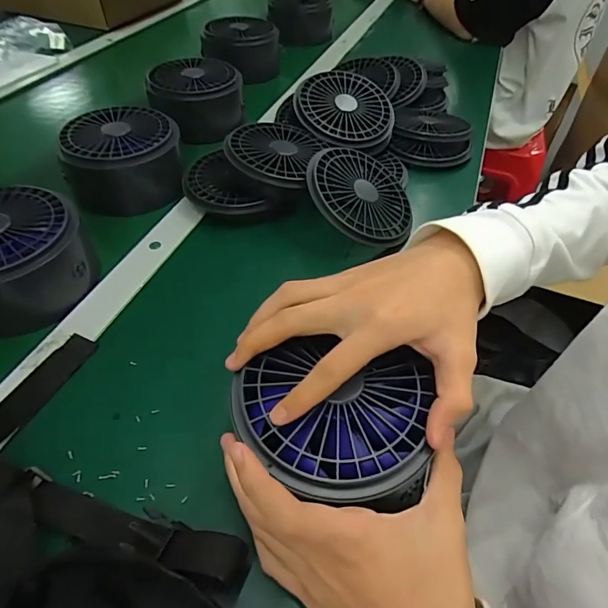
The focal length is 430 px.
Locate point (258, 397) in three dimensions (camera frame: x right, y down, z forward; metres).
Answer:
(-0.029, 0.059, 0.274)

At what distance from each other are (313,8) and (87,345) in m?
0.754

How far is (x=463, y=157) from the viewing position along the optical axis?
584mm

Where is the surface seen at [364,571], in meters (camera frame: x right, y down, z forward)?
(0.030, 0.135, 0.220)

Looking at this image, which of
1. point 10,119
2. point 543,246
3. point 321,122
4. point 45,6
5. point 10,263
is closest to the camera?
point 543,246

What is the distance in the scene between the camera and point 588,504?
30.8 cm

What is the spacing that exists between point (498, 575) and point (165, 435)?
321 mm

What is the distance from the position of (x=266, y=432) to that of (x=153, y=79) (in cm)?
51.6

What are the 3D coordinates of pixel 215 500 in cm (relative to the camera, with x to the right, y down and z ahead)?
(-6.2, 13.6, 30.3)

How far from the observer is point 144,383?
360mm

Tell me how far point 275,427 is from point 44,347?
0.770ft

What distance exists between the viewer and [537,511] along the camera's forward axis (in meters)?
0.392

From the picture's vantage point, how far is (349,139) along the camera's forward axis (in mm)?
541

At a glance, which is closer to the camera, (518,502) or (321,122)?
(518,502)

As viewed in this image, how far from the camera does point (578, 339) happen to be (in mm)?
355

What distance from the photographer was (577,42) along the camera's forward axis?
907mm

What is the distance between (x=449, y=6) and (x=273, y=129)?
2.308ft

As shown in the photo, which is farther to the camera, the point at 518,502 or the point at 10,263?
the point at 518,502

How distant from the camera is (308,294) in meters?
0.289

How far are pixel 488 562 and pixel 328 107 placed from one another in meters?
0.533

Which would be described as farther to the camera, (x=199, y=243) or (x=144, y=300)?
(x=199, y=243)

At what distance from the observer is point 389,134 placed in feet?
1.858

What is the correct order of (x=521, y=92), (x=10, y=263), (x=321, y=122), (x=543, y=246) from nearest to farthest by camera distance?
(x=543, y=246) → (x=10, y=263) → (x=321, y=122) → (x=521, y=92)
